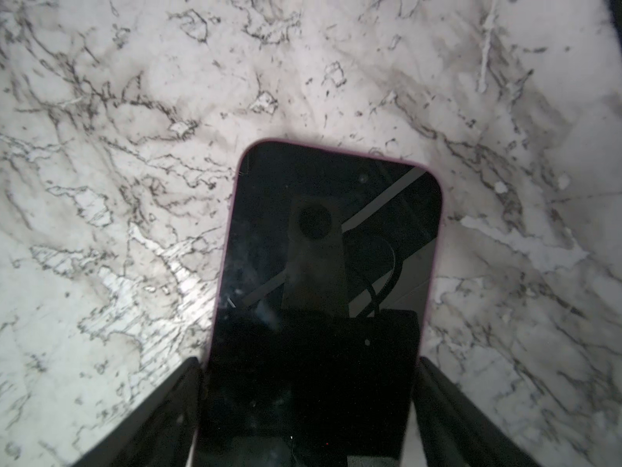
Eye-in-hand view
Give the depth of the pink-rimmed phone located at (330,242) relative to the camera. [m] Round it. Number only. 0.09
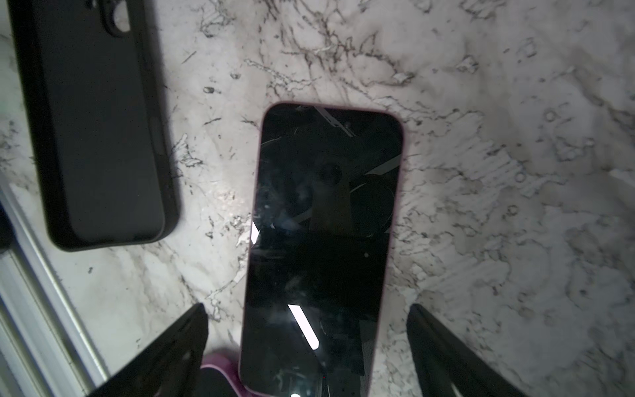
Give the depth of the black phone case located at (93,120) relative to the camera. [m] Round it. Number only. 0.12
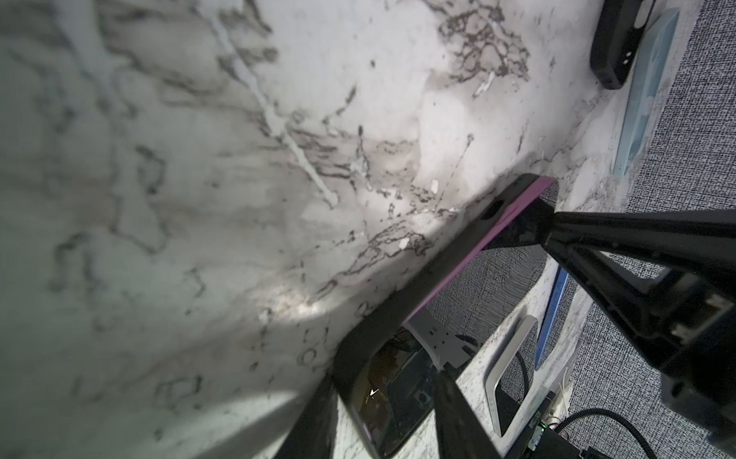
Give the depth of the point at (459,61) relative to the camera. [m] Round it. Number only. 0.09
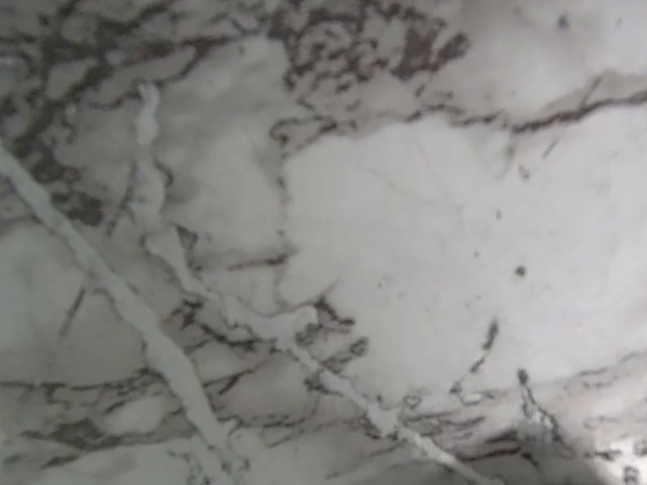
Give the depth of the point at (111,6) relative to the camera. [m] Round it. Number only. 0.08
